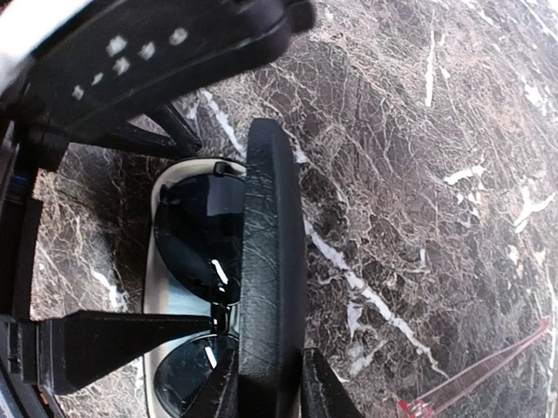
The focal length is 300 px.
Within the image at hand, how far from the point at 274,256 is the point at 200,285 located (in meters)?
0.06

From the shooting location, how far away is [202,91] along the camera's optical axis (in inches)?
6.95

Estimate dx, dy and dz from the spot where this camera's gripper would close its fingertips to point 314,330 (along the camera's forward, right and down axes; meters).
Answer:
(0.060, 0.023, 0.014)

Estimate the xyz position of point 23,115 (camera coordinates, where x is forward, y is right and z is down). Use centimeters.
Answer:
(6.0, -6.9, -2.6)

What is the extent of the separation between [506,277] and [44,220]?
0.32 meters

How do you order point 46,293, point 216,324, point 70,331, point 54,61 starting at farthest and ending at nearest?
point 46,293, point 216,324, point 70,331, point 54,61

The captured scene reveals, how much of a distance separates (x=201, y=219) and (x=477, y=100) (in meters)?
0.22

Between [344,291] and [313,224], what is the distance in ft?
0.14

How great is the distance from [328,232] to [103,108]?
0.452ft

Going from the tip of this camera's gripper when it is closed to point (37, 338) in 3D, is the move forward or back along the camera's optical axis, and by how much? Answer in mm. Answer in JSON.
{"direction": "back", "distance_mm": 33}

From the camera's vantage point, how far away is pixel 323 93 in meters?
0.18

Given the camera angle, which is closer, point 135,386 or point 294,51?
point 135,386

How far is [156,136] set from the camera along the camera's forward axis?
0.487ft

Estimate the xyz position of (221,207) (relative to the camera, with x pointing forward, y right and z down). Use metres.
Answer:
(0.139, -0.023, -0.001)

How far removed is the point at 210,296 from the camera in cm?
12.9

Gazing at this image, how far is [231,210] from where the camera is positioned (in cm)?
13.9

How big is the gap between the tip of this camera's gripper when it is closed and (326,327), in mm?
69

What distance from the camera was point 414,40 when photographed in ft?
0.63

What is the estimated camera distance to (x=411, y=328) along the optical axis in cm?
15.5

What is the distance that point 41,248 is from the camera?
155 mm

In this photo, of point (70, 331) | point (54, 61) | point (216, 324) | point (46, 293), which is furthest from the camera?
point (46, 293)

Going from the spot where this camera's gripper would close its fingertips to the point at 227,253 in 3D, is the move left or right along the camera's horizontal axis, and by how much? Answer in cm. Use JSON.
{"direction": "left", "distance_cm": 2.0}

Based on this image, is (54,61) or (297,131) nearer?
(54,61)

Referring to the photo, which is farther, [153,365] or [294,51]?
[294,51]

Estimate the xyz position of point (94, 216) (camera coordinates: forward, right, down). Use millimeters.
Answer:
(161, -107, 4)

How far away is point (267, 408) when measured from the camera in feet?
0.22

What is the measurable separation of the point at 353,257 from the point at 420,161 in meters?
0.08
